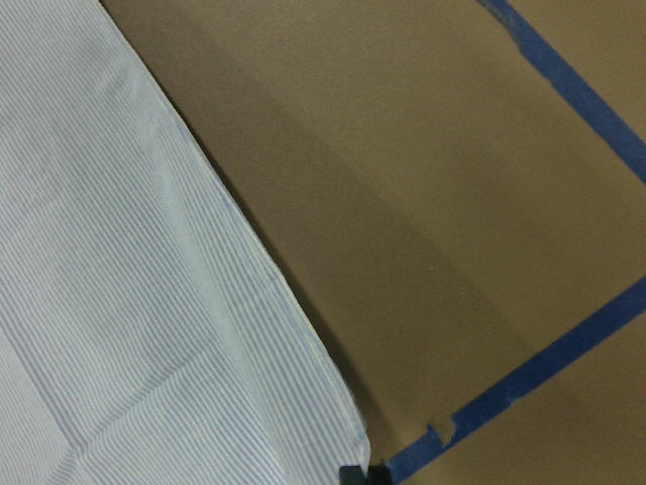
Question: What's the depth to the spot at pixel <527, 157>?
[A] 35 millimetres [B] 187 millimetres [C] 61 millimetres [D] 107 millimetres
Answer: B

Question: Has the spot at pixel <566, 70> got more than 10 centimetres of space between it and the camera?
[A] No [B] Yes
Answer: B

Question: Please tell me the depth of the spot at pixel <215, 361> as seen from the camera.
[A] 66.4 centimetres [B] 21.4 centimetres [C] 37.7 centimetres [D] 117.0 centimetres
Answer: B

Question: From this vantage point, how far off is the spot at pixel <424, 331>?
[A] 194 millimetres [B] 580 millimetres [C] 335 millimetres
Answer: A

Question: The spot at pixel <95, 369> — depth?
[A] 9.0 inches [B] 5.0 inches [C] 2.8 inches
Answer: A

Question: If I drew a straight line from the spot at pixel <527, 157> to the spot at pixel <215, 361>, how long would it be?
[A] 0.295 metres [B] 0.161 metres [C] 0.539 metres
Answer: B

